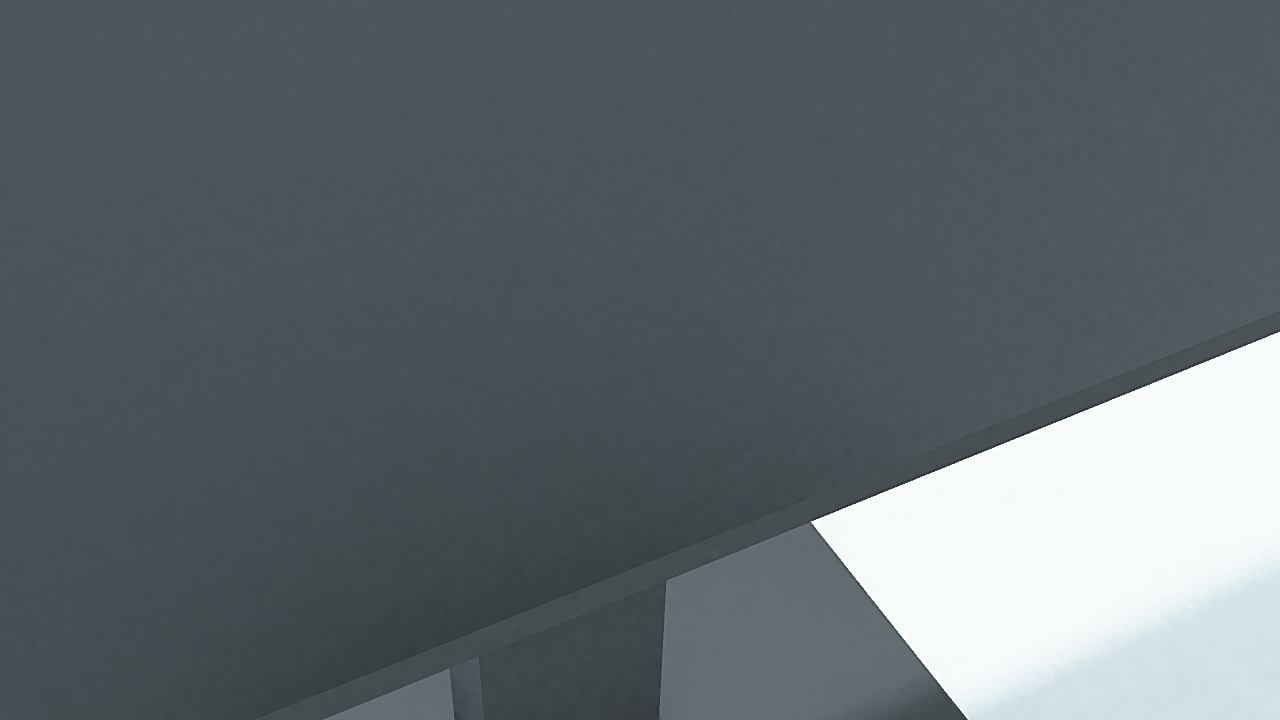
the surface at <965, 421> range from camera - 16.7 inches
the surface at <855, 91> depth value - 12.7 inches
lens-to-surface at <676, 582> distance - 19.8 inches
camera-to-surface at <645, 574> distance - 15.7 inches
the surface at <511, 140> observed depth - 11.3 inches
far object the surface at <21, 490> vs the surface at <650, 674> - The surface at <650, 674>
